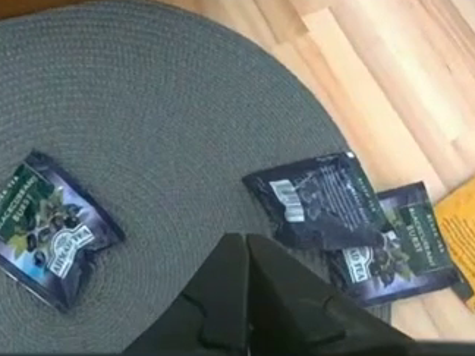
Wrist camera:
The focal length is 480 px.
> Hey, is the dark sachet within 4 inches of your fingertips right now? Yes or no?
No
